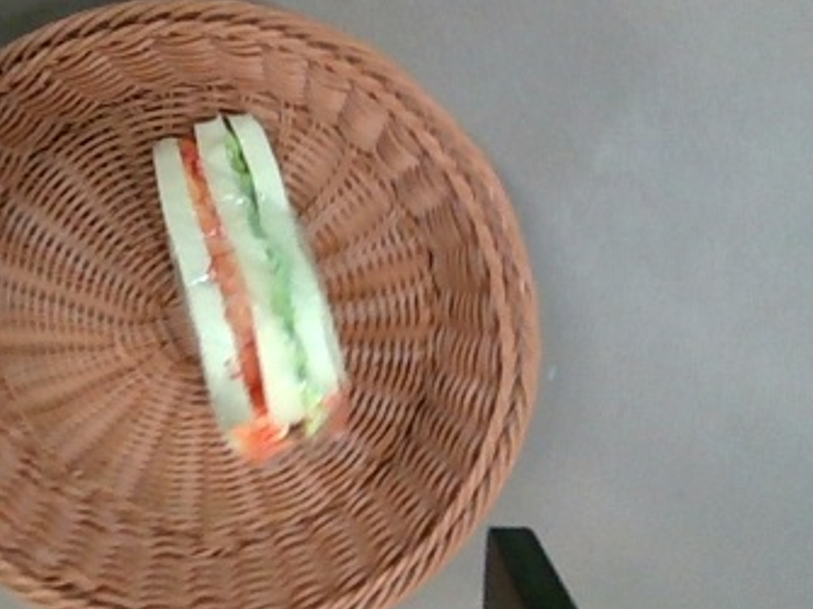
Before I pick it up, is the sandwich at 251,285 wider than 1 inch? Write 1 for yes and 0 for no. 1
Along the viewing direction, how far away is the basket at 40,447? 18.4 inches
